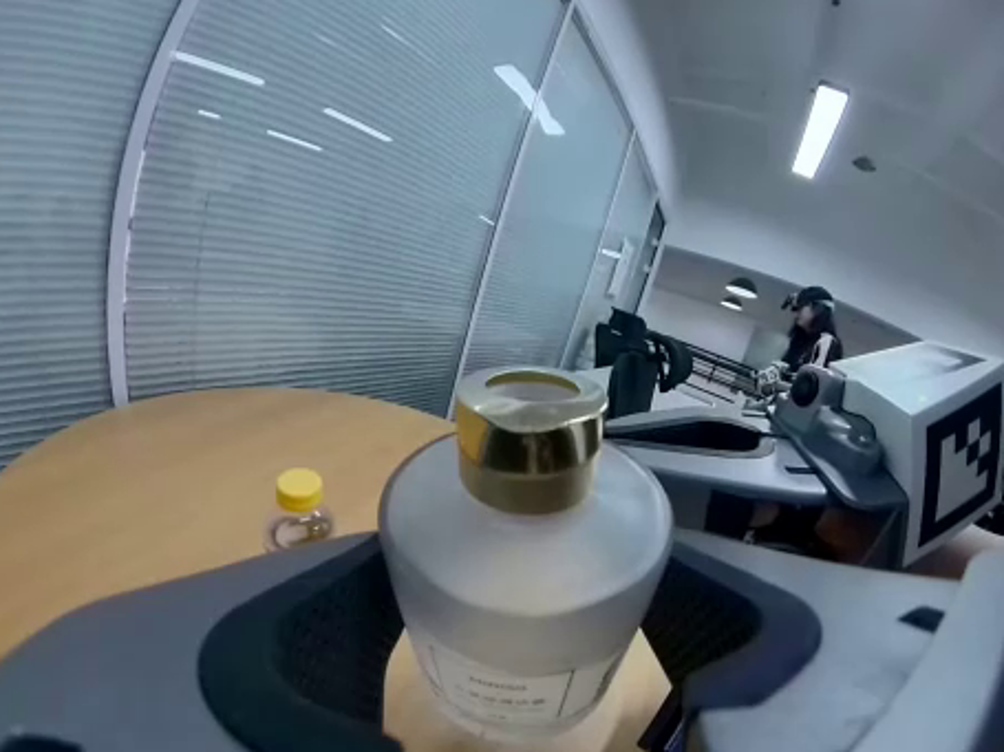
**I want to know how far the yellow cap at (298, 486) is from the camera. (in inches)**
9.6 in

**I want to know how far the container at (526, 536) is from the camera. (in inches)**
2.2 in

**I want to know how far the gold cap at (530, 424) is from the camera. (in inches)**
1.9 in

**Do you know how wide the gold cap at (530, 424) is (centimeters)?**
2.3 cm

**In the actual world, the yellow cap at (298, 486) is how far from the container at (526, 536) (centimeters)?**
27.5 cm

